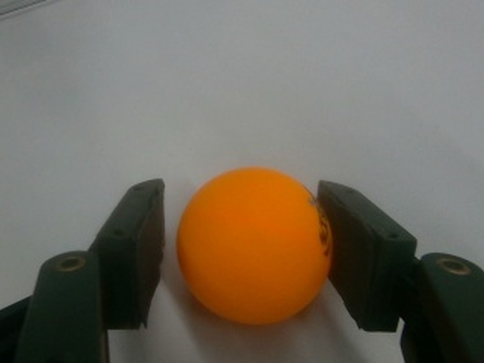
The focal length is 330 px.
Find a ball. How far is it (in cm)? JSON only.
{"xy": [253, 242], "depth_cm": 7.6}
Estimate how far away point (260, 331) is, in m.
0.099
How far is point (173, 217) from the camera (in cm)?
11.7
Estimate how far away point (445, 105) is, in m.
0.141
